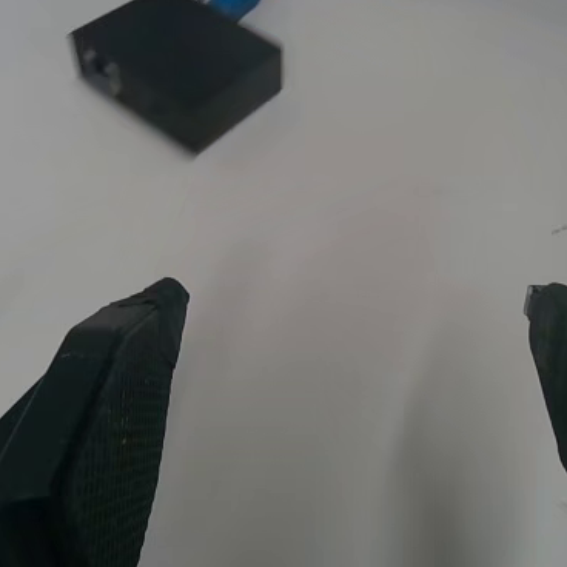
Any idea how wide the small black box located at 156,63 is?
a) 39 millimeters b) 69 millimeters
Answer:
b
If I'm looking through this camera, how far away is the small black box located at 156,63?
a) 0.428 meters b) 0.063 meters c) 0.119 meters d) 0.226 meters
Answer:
d
